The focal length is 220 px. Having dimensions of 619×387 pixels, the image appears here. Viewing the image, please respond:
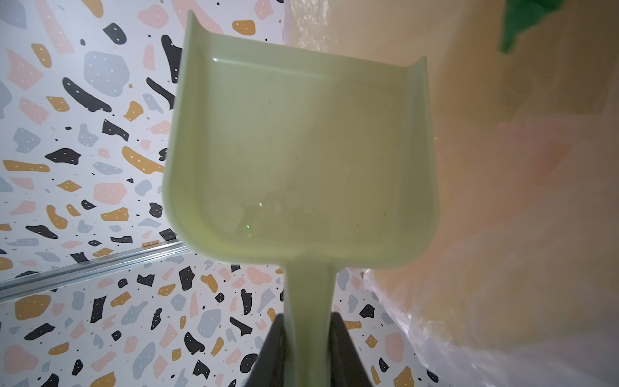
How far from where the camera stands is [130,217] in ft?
1.642

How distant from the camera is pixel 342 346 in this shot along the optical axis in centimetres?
6.8

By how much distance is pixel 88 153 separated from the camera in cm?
38.1

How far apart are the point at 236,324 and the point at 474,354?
555 millimetres

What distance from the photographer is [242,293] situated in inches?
22.65

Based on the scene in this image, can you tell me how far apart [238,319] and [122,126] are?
45.2 cm

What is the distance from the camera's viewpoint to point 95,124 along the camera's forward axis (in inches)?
14.01

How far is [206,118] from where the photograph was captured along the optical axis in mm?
108

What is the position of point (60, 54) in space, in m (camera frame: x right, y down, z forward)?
(-0.325, -0.185, 0.288)

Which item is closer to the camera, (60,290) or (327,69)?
(327,69)

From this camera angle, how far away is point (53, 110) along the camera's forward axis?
32.4cm

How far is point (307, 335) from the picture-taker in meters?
0.078

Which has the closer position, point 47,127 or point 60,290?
point 47,127

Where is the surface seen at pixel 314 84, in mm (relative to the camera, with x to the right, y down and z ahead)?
(5, -60, 118)

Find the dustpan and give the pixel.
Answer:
[301, 151]

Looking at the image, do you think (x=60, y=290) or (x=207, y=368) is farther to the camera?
(x=60, y=290)

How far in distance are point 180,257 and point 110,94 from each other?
403mm

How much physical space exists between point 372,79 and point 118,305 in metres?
0.699
